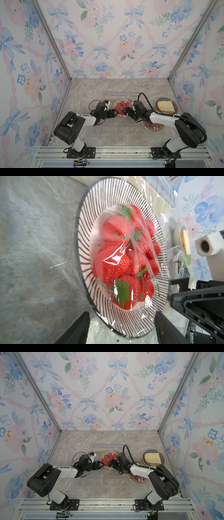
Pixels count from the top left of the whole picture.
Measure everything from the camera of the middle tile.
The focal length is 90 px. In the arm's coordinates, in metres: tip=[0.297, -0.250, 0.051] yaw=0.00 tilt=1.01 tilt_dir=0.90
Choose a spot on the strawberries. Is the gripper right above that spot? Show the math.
Strawberries: at (112, 266)
Spot straight below the gripper: (115, 312)
Gap right in the picture: about -0.013 m
Gap up in the picture: about 0.046 m
Picture right, in the arm's axes = (cos(yaw), sin(yaw)) = (cos(0.00), sin(0.00)) = (1.000, 0.000)
Picture up, in the arm's axes = (-sin(yaw), cos(yaw)) = (0.000, 1.000)
Move = gap right * picture right + gap up * picture up = -0.013 * (1.000, 0.000) + 0.046 * (0.000, 1.000) = (-0.013, 0.046) m
New position = tip + move = (0.297, -0.250) + (-0.013, 0.046) = (0.284, -0.204) m
Distance to move = sqrt((-0.013)^2 + 0.046^2) = 0.048 m
Lined up (within 0.02 m)? 0.048 >= 0.02, so no
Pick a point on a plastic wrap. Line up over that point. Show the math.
Plastic wrap: at (135, 257)
Spot straight below the gripper: (115, 312)
Gap right in the picture: about 0.017 m
Gap up in the picture: about 0.059 m
Picture right, in the arm's axes = (cos(yaw), sin(yaw)) = (cos(0.00), sin(0.00)) = (1.000, 0.000)
Picture up, in the arm's axes = (-sin(yaw), cos(yaw)) = (0.000, 1.000)
Move = gap right * picture right + gap up * picture up = 0.017 * (1.000, 0.000) + 0.059 * (0.000, 1.000) = (0.017, 0.059) m
New position = tip + move = (0.297, -0.250) + (0.017, 0.059) = (0.314, -0.191) m
Distance to move = sqrt(0.017^2 + 0.059^2) = 0.061 m
Already lined up (within 0.02 m)? 0.061 >= 0.02, so no
